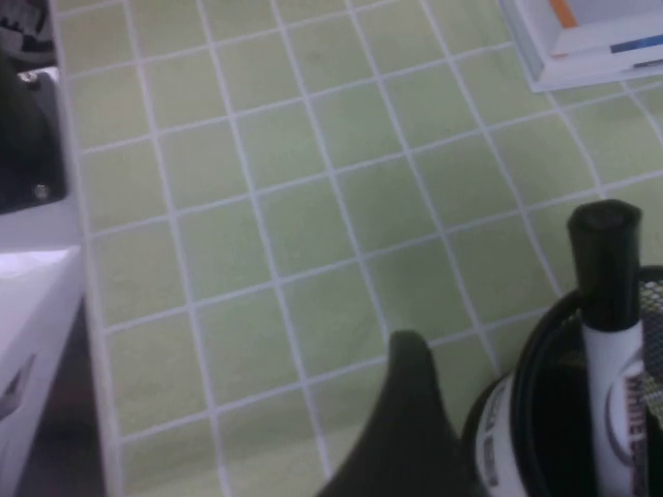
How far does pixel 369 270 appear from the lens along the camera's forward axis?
0.284 meters

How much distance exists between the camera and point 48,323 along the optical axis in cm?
29.2

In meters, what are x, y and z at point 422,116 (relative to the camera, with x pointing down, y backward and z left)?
(-0.071, -0.317, -0.050)

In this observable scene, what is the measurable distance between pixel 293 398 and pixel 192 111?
0.157 m

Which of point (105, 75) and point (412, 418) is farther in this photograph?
point (105, 75)

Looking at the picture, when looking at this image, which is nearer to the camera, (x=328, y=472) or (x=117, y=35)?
(x=328, y=472)

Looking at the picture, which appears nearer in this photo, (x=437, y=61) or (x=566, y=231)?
(x=566, y=231)

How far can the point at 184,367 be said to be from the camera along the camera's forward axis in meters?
0.269

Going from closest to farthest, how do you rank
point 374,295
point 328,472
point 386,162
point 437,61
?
point 328,472 < point 374,295 < point 386,162 < point 437,61

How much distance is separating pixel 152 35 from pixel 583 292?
0.275m

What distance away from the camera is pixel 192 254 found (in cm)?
29.0

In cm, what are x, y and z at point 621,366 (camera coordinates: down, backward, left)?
(3.0, -17.0, -8.0)

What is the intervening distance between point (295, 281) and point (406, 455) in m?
0.219

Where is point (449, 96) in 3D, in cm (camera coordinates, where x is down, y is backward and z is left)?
(-8.2, -32.2, -6.4)

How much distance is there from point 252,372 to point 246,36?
0.185m

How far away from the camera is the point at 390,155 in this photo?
1.012 feet

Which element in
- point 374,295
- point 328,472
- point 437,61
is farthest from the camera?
point 437,61

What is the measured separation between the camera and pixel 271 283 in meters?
0.283

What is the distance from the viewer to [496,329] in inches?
10.68

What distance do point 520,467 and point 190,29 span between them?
0.930 feet

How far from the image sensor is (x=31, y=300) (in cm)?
29.3

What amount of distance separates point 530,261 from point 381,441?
23.2 cm

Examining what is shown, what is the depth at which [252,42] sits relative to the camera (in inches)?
13.38
